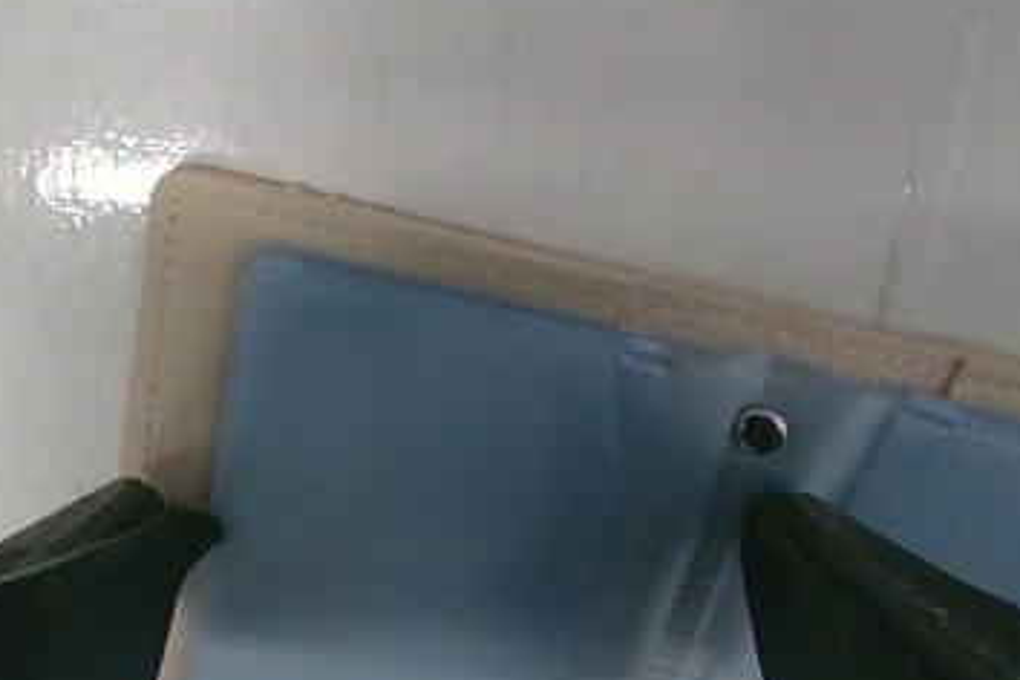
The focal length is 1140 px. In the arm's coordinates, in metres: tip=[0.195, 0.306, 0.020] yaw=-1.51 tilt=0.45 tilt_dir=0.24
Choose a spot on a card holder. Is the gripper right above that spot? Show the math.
Card holder: at (465, 620)
Spot straight below the gripper: (460, 510)
Gap right in the picture: about 0.001 m
Gap up in the picture: about -0.017 m
Picture right, in the arm's axes = (cos(yaw), sin(yaw)) = (cos(-1.51), sin(-1.51)) = (0.061, -0.998)
Picture up, in the arm's axes = (-sin(yaw), cos(yaw)) = (0.998, 0.061)
Move = gap right * picture right + gap up * picture up = 0.001 * (0.061, -0.998) + (-0.017) * (0.998, 0.061) = (-0.017, -0.002) m
Target = tip + move = (0.195, 0.306) + (-0.017, -0.002) = (0.178, 0.304) m
Length of the move = sqrt((-0.017)^2 + (-0.002)^2) = 0.017 m
Lined up (within 0.02 m)? 0.017 < 0.02, so yes
